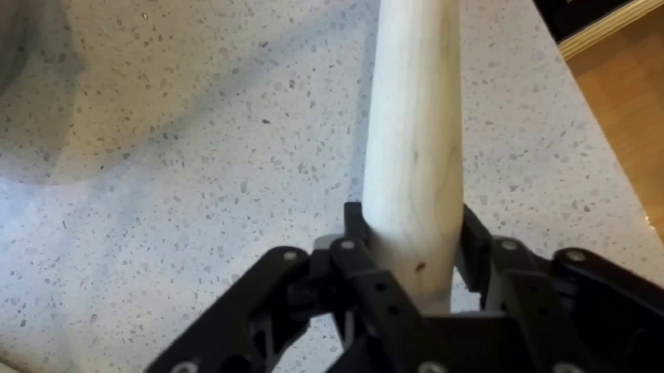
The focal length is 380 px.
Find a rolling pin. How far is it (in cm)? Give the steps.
Pixel: (413, 183)
Edges: (365, 156), (461, 156)
Apparent span = 461 − 365 = 96 px
Real span ≈ 3.8 cm
Depth = focal length × real span / apparent span = 380 × 3.8 / 96 = 15.0 cm
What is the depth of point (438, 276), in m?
0.144
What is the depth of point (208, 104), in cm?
19.8
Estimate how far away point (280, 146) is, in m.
0.199
